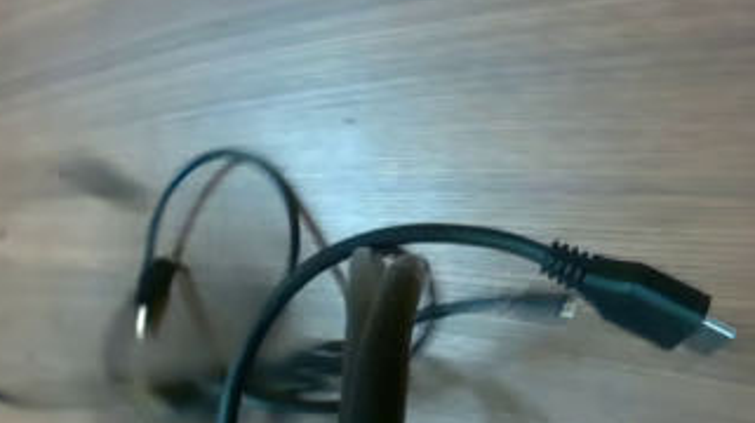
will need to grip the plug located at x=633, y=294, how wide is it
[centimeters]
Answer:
2.7
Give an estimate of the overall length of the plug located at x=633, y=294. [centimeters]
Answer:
7.8
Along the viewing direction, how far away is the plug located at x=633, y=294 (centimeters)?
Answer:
31.6
